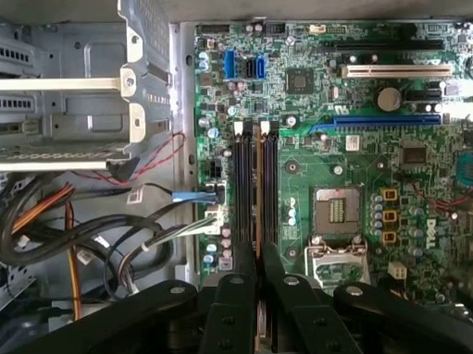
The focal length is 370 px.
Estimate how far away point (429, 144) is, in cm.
31.1
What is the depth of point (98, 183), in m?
0.310
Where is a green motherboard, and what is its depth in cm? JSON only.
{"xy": [350, 156], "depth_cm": 30.9}
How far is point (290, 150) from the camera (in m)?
0.306
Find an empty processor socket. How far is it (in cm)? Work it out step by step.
Pixel: (338, 210)
Edge pixels: (313, 211), (359, 211)
Span in pixels = 359 - 313 = 46 px
Physical span: about 4.0 cm
Depth = focal length * physical span / span in pixels = 370 * 4.0 / 46 = 32.2 cm
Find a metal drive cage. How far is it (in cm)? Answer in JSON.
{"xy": [45, 82], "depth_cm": 16.4}
